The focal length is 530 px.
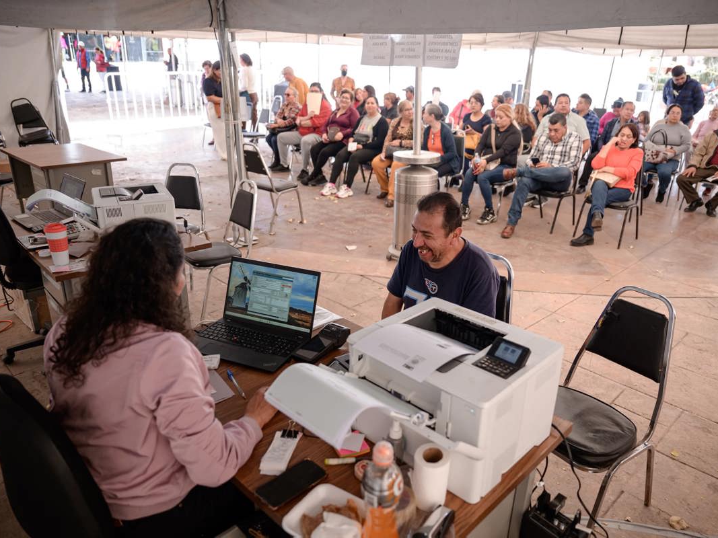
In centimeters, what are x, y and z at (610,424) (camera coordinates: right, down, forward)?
(102, 63, 214)

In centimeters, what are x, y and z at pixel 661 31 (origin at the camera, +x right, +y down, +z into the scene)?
(385, -302, 667)

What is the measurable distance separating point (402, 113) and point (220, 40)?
301 cm

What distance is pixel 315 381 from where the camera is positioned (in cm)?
143

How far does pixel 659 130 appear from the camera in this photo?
703cm

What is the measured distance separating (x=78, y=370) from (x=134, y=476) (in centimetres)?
31

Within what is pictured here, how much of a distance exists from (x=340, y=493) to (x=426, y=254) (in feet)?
3.86

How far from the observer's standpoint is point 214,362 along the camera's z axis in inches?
76.1

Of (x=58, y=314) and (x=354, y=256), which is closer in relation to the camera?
(x=58, y=314)

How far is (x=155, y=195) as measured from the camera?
3201 mm

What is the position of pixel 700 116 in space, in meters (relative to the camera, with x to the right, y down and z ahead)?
(9.02, -4.04, 13.81)

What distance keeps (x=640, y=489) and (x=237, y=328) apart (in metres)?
1.92

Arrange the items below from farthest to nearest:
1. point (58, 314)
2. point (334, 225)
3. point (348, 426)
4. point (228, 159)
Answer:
1. point (334, 225)
2. point (228, 159)
3. point (58, 314)
4. point (348, 426)

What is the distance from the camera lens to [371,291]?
4.38m

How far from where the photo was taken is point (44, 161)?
5064 mm

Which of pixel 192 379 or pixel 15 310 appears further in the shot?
pixel 15 310

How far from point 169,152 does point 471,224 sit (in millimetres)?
6013

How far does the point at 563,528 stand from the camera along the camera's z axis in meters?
1.69

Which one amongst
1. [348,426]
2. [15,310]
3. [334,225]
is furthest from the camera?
[334,225]

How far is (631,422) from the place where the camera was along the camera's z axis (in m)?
2.16

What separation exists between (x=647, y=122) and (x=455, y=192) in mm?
3201

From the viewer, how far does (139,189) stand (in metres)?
3.27
